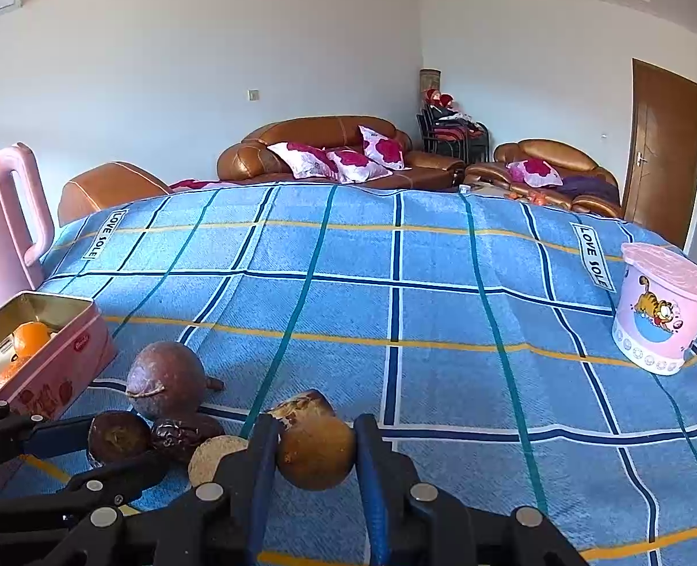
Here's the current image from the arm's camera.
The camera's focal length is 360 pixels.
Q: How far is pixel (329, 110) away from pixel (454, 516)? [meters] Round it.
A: 3.42m
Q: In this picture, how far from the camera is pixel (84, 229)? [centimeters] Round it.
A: 42cm
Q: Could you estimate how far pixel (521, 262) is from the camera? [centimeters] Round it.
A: 32cm
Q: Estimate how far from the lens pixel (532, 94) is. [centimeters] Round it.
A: 312cm
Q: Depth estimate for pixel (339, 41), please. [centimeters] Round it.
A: 285cm
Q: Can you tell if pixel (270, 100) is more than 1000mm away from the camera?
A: yes
